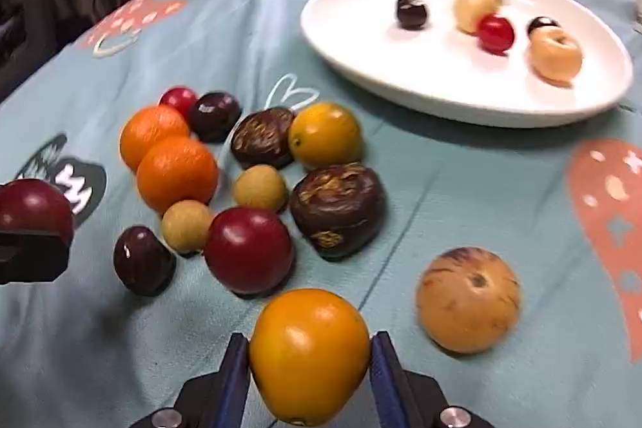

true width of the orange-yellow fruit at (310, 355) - 3 centimetres
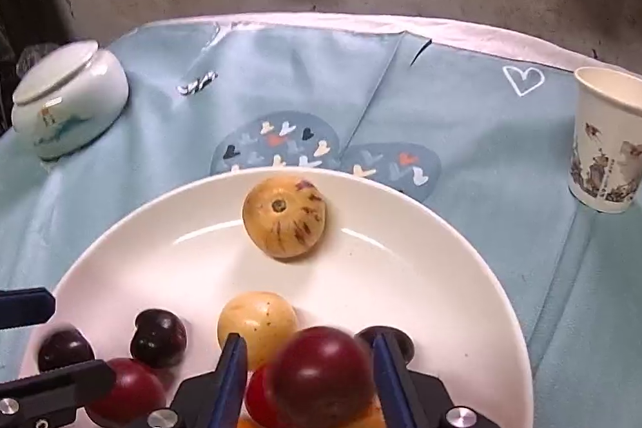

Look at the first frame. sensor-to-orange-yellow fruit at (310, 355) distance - 10 centimetres
